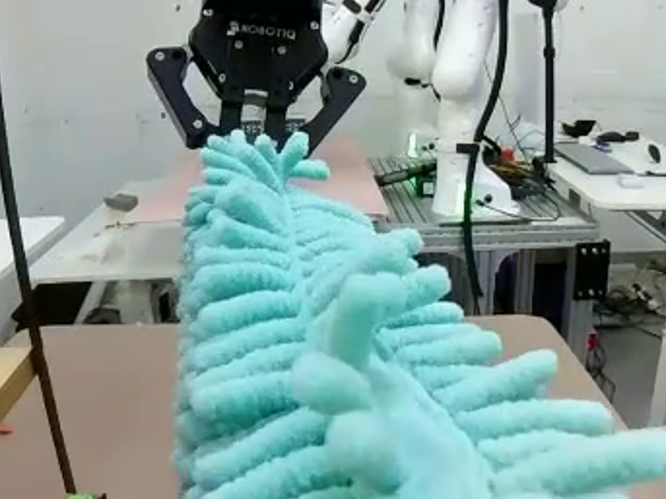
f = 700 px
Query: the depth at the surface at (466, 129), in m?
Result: approx. 1.597 m
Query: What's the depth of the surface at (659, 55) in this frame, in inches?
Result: approx. 126.2 in
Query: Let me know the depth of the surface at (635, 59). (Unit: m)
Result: approx. 3.192 m
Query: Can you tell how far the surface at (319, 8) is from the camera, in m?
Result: approx. 0.372 m
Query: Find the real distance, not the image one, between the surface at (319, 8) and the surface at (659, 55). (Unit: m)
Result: approx. 3.394 m
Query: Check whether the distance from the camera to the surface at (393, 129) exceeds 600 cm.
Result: no
